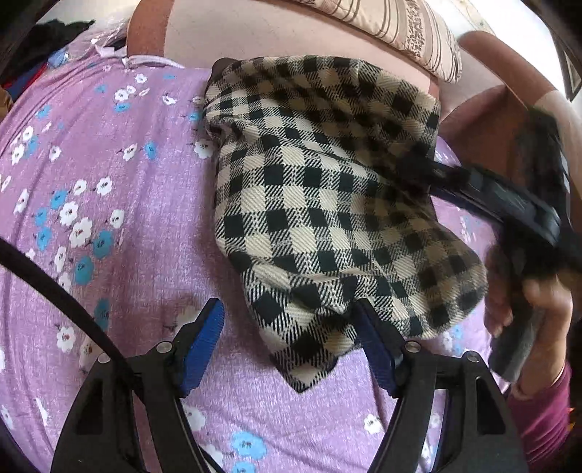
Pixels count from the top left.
purple sheet (x, y)	(120, 233)
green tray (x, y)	can't see any green tray
camera-to-spot at pixel (103, 302) distance (inches)	4.4
black-and-cream checked garment (x, y)	(327, 203)
